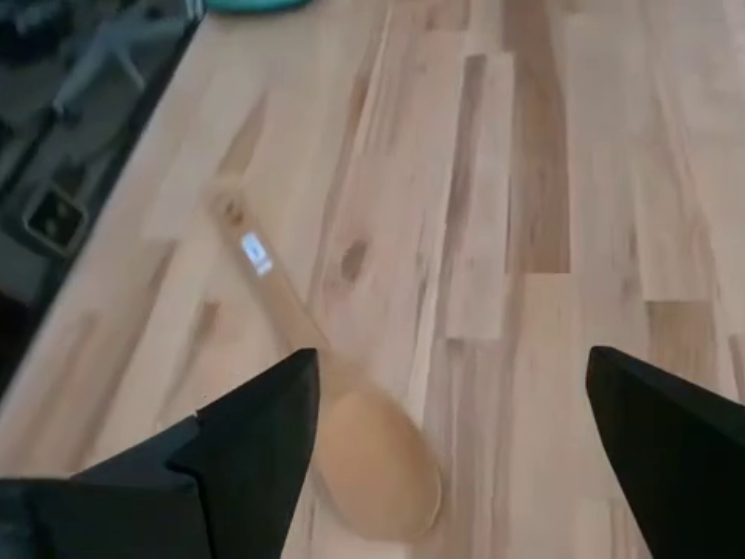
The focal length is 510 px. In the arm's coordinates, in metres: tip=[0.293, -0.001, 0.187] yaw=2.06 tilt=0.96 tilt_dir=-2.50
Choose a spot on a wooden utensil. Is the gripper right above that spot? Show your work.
Wooden utensil: pixel (376, 463)
Going straight down, the gripper lands at: (513, 512)
Error right in the image ≈ -0.076 m
Error up in the image ≈ 0.028 m
Image right, in the arm's axes = (cos(yaw), sin(yaw)) = (cos(2.06), sin(2.06)) = (-0.470, 0.883)
Image up, in the arm's axes = (-sin(yaw), cos(yaw)) = (-0.883, -0.470)
Move = error right · image right + error up · image up = -0.076 · (-0.470, 0.883) + 0.028 · (-0.883, -0.470) = (0.011, -0.080) m
Target = tip + move = (0.293, -0.001) + (0.011, -0.080) = (0.304, -0.081) m
Length of the move = √(0.011² + (-0.080)²) = 0.081 m
Lined up (within 0.02 m)? 0.081 ≥ 0.02, so no
